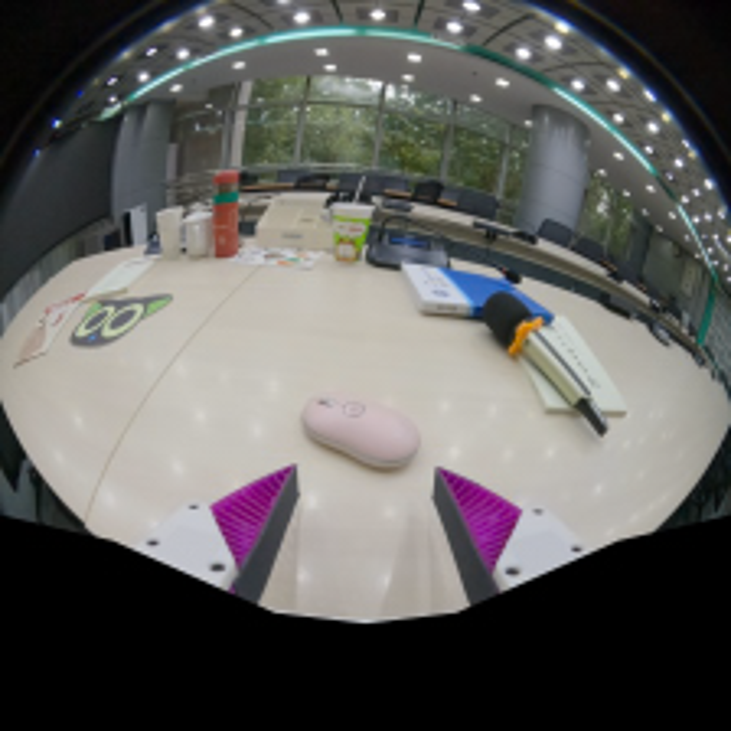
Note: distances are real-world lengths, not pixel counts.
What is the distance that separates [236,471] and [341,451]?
0.303 ft

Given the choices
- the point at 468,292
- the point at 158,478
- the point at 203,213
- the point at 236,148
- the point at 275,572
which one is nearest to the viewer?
the point at 275,572

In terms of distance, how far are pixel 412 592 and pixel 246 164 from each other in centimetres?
580.9

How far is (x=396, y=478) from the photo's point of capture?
226mm

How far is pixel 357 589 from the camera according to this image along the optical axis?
0.485ft

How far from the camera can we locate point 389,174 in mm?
4305

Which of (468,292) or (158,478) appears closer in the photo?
(158,478)

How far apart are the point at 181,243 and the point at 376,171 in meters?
4.855

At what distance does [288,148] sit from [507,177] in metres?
4.169

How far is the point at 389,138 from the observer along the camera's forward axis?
12.701ft

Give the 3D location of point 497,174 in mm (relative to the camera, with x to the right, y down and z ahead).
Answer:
(2564, -3700, 4182)

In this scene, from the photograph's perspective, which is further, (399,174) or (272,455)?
(399,174)

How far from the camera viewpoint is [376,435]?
0.744 feet

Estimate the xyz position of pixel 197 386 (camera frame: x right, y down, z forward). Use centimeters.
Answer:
(-18.5, 2.4, 27.4)

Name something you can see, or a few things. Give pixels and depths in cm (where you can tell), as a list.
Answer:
- pale pink-white mouse (360, 432): 22.9 cm
- long white strip (575, 373)
- light table (230, 360): 31.5 cm
- blue-white book (435, 288): 49.7 cm

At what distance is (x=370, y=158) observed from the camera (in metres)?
4.085

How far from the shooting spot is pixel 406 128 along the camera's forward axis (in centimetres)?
373.3

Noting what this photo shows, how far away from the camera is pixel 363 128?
12.163ft
